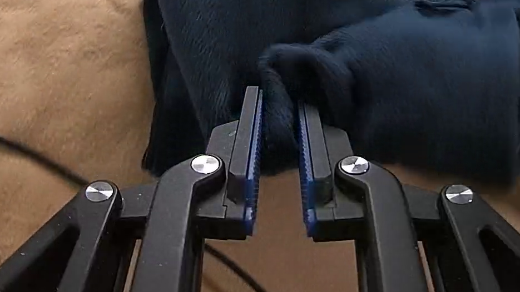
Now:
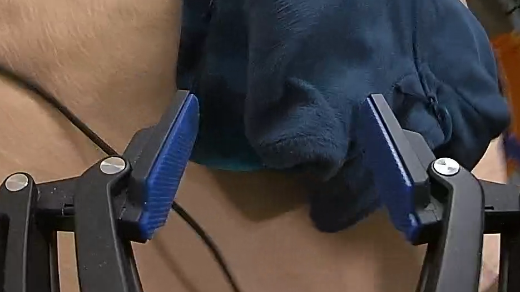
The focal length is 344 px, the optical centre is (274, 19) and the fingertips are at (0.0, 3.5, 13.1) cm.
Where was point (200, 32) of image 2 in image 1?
[160, 44]
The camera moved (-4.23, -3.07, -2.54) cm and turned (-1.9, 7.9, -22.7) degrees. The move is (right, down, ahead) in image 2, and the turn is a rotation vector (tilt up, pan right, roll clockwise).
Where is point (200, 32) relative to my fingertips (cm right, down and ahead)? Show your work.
Match in image 1: (160, 44)
Lens distortion: small
Without the rotation = (160, 44) rotated by (1.9, -7.9, 22.7) degrees = (107, -24)
Shift in x = 107 - 200 = -93 px
Pixels from centre = 107 - 274 = -167 px
Depth = (focal length * move right - pixels from centre * move ahead) / shift = (344 * (-4.23) - (-167) * (-2.54)) / (-93) = (-1455.12 - 424.18) / (-93) = -1879.3 / (-93) = 20.2 cm
Right of the camera = (x - centre x) * depth / focal length = (200 - 274) * 20.2 / 344 = -4.3 cm
Down from the camera = (y - centre y) * depth / focal length = (32 - 19) * 20.2 / 344 = 0.8 cm
From the fingertips = (right, down, depth) - fingertips = (-4.3, 0.8, 20.2) - (0.0, 3.5, 13.1) = (-4.3, -2.7, 7.1) cm
Would closing now pinch that exact spot? no
